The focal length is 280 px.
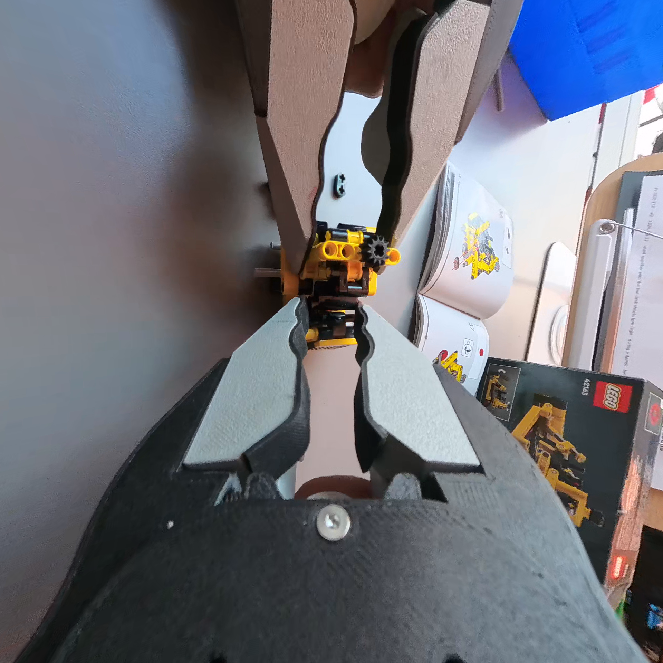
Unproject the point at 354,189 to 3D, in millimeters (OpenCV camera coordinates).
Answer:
(16, -100, 197)

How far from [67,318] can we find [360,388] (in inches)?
5.25

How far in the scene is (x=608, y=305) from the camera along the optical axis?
10.45 inches

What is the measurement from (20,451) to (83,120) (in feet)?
0.475

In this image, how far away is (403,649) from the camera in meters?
0.037

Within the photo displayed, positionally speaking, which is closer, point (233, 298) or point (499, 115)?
point (233, 298)

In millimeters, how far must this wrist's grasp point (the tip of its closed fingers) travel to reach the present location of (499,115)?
294

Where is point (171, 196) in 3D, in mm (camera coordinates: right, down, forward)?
(-80, -68, 140)

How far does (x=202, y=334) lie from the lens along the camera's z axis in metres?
0.153

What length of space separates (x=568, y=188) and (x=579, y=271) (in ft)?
0.585

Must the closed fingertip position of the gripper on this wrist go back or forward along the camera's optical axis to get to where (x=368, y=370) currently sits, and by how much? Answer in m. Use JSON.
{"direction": "back", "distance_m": 0.062}

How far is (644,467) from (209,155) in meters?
0.347

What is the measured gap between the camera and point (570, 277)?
39.6cm

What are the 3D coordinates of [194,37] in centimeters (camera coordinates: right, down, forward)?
(-6.9, -14.7, 13.9)

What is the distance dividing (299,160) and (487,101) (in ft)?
0.917

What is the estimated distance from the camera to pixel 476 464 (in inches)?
2.50

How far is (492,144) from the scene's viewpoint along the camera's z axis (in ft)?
0.912

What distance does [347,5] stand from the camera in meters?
0.083

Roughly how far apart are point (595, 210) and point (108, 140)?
1.307 ft

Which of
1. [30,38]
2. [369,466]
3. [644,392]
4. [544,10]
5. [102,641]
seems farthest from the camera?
[544,10]

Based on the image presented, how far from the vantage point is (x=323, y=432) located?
199 mm

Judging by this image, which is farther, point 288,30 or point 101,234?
point 101,234

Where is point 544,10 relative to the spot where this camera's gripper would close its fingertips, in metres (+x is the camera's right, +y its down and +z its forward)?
(0.183, -0.261, 0.086)

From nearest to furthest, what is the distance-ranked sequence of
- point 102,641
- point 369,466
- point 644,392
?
point 102,641
point 369,466
point 644,392

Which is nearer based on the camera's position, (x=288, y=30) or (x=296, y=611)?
(x=296, y=611)

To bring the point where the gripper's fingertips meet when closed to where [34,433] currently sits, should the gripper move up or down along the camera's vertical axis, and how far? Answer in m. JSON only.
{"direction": "down", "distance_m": 0.058}

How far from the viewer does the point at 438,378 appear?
0.088 metres
